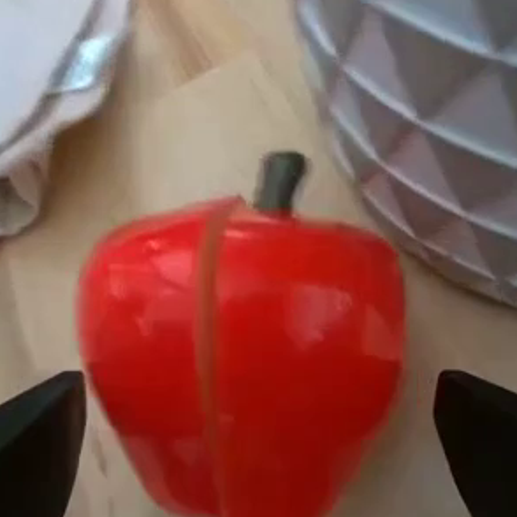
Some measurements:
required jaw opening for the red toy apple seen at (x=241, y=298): 2.1 inches
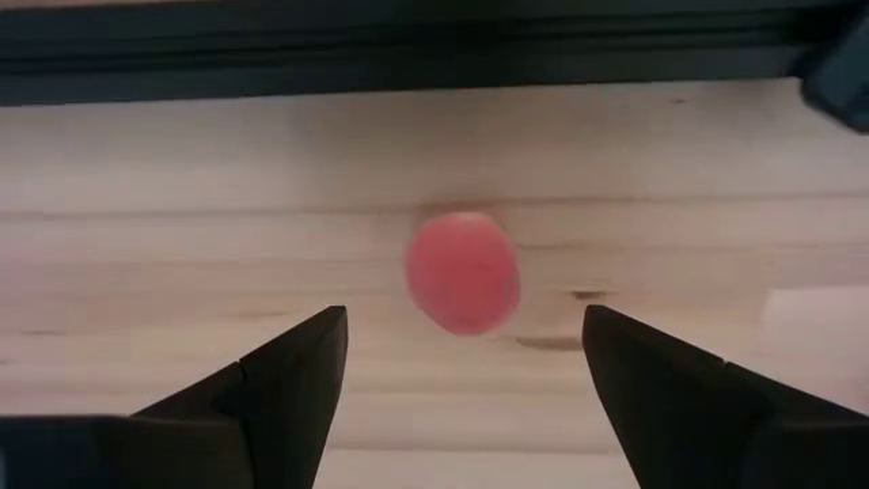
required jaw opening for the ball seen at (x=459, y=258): 1.2 inches
